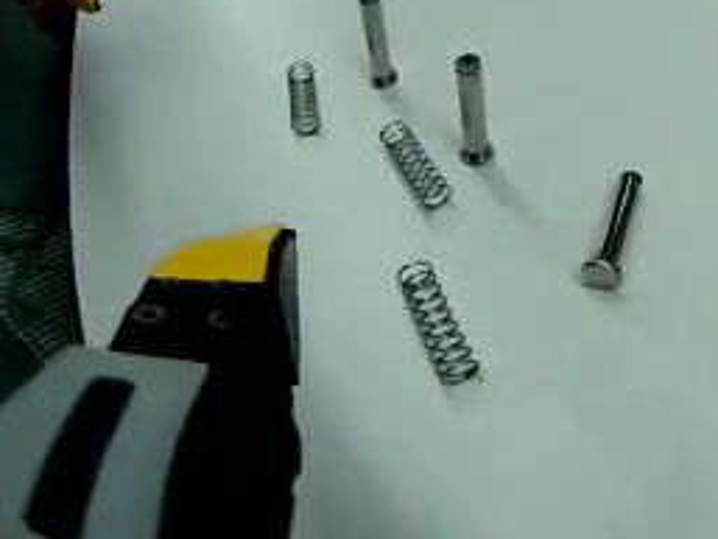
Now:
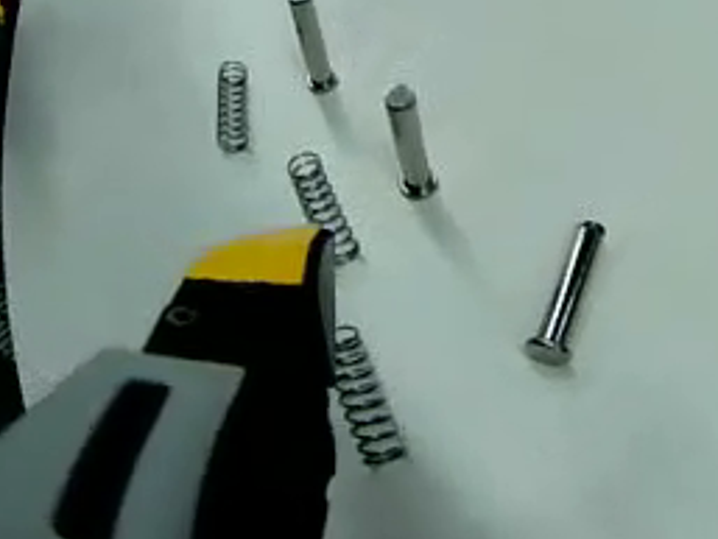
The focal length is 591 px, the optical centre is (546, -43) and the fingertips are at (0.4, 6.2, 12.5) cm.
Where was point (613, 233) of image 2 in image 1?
[650, 183]
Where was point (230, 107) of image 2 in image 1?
[301, 99]
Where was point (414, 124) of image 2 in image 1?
[481, 87]
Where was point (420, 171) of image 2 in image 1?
[479, 141]
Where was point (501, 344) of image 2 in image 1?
[558, 273]
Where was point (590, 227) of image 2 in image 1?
[631, 176]
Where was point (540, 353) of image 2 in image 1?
[594, 277]
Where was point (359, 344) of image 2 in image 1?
[433, 280]
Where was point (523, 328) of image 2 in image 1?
[578, 255]
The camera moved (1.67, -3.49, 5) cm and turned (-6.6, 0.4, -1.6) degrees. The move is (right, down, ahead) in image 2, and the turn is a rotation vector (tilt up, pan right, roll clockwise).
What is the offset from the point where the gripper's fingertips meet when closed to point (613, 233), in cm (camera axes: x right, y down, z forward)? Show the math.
Match in image 1: (650, 183)
Lens distortion: large, but it mostly cancels out here
Corrected for the turn = (650, 183) rotated by (6.6, -0.4, 1.6) degrees = (637, 110)
Parallax in y = 110 − 233 = -123 px
Pixels from centre = 110 − (-43) = 153 px
Depth = (focal length × move down − pixels from centre × move ahead) ÷ parallax = (591 × (-3.49) − 153 × 5) ÷ (-123) = (-2062.59 − 765) ÷ (-123) = -2827.59 ÷ (-123) = 23.0 cm
Right of the camera ≈ 2.9 cm
Down from the camera ≈ 11.7 cm
Offset = (right, down, depth) − fingertips = (2.9, 11.7, 23.0) − (0.4, 6.2, 12.5) = (2.5, 5.5, 10.5) cm
Between the fingers? no
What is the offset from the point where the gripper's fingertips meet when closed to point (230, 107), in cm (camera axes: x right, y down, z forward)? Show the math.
Match in image 1: (301, 99)
Lens distortion: too large to triangulate
Depth ≈ 25.2 cm
Right of the camera ≈ -15.4 cm
Down from the camera ≈ 7.3 cm
Offset = (right, down, depth) − fingertips = (-15.4, 7.3, 25.2) − (0.4, 6.2, 12.5) = (-15.8, 1.1, 12.7) cm
Between the fingers? no
